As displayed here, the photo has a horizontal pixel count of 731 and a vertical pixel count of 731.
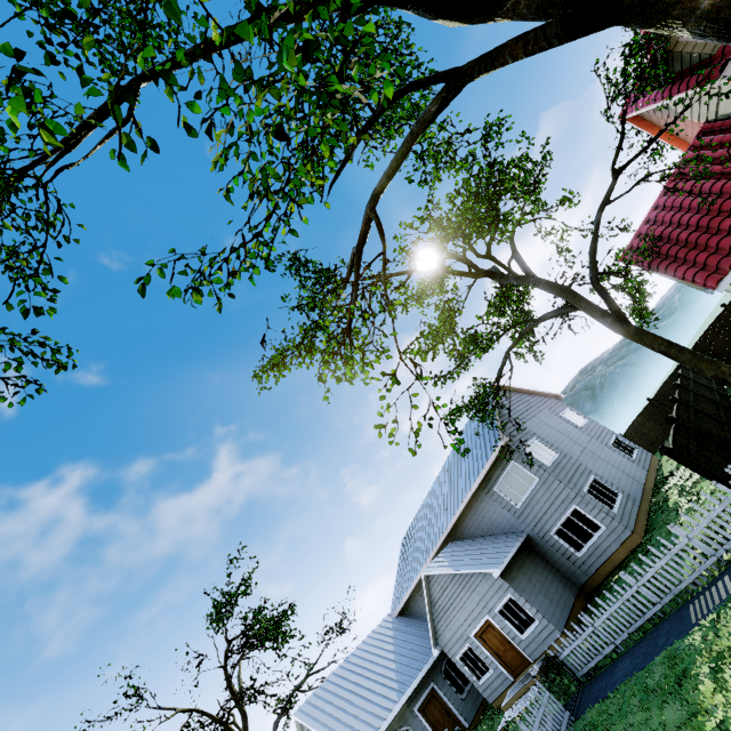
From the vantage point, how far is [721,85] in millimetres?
10461

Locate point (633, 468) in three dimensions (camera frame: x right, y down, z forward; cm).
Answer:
(1436, 554, 1959)

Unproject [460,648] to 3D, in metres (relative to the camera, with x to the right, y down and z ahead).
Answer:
(4.53, 13.41, 17.34)

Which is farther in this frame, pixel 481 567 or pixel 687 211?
pixel 481 567

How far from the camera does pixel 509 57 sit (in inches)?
292

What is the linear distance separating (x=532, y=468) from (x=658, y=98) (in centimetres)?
1491

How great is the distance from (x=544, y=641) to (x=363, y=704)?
30.8 feet

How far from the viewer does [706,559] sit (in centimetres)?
887

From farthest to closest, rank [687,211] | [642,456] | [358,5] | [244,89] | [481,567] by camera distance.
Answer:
[642,456], [481,567], [687,211], [244,89], [358,5]

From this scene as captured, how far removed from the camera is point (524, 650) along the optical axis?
1521cm

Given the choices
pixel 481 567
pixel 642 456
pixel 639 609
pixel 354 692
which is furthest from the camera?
pixel 642 456

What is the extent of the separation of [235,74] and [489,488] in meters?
18.7

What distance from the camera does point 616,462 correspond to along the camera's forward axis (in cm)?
1966

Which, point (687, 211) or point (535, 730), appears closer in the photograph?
point (535, 730)

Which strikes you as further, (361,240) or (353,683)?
(353,683)

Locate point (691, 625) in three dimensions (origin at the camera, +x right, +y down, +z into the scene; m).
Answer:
(7.35, 5.85, 8.23)

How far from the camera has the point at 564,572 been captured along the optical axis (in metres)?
16.6

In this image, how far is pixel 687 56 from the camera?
36.4 ft

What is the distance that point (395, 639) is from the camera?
70.3 ft

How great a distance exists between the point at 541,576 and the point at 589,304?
12.2 meters

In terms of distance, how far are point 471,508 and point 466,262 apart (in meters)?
12.7

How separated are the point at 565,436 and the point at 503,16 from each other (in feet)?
62.2

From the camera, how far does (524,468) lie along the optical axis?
17.2 metres
